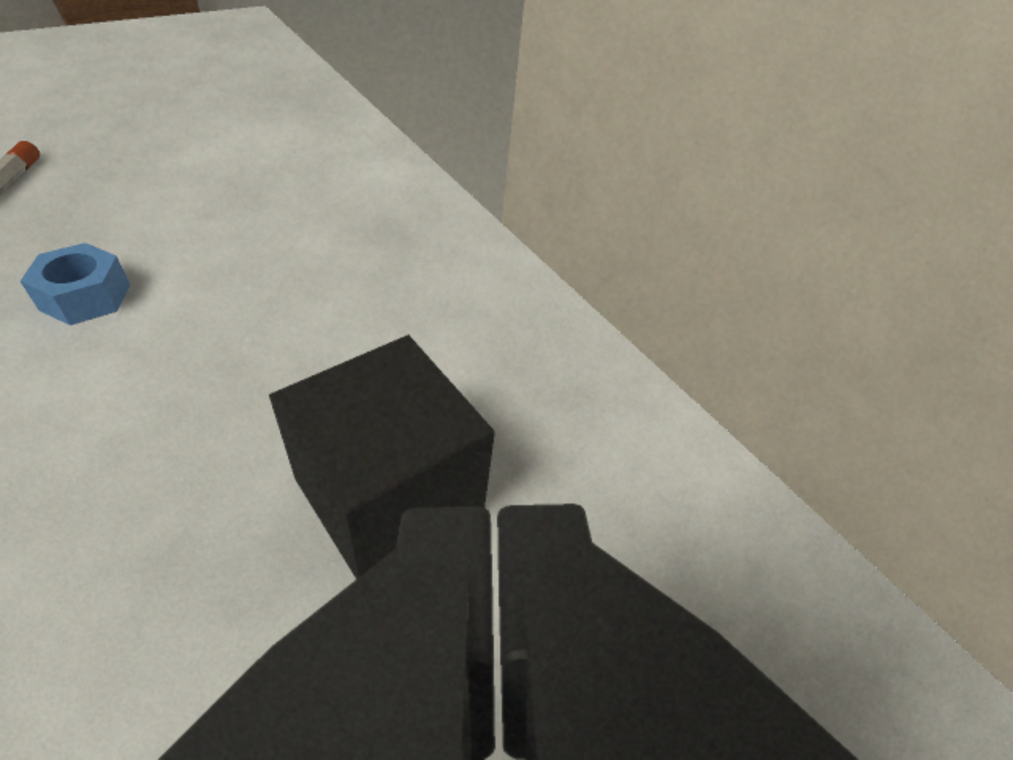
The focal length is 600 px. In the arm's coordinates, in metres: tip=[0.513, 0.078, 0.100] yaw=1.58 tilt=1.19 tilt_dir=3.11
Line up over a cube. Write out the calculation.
Cube: at (382, 445)
Where the gripper would land, going straight down: (466, 708)
Error right in the image ~ -0.023 m
Error up in the image ~ 0.046 m
Image right, in the arm's axes = (cos(yaw), sin(yaw)) = (cos(1.58), sin(1.58)) = (-0.009, 1.000)
Image up, in the arm's axes = (-sin(yaw), cos(yaw)) = (-1.000, -0.009)
Move = error right * image right + error up * image up = -0.023 * (-0.009, 1.000) + 0.046 * (-1.000, -0.009) = (-0.046, -0.023) m
New position = tip + move = (0.513, 0.078) + (-0.046, -0.023) = (0.467, 0.055) m
Length of the move = sqrt((-0.046)**2 + (-0.023)**2) = 0.051 m
Already lined up (within 0.02 m)? 0.051 >= 0.02, so no
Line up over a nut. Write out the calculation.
Nut: at (78, 295)
Where the gripper would land, going straight down: (466, 708)
Error right in the image ~ -0.134 m
Error up in the image ~ 0.125 m
Image right, in the arm's axes = (cos(yaw), sin(yaw)) = (cos(1.58), sin(1.58)) = (-0.009, 1.000)
Image up, in the arm's axes = (-sin(yaw), cos(yaw)) = (-1.000, -0.009)
Move = error right * image right + error up * image up = -0.134 * (-0.009, 1.000) + 0.125 * (-1.000, -0.009) = (-0.124, -0.135) m
New position = tip + move = (0.513, 0.078) + (-0.124, -0.135) = (0.389, -0.057) m
Length of the move = sqrt((-0.124)**2 + (-0.135)**2) = 0.183 m
Already lined up (within 0.02 m)? 0.183 >= 0.02, so no
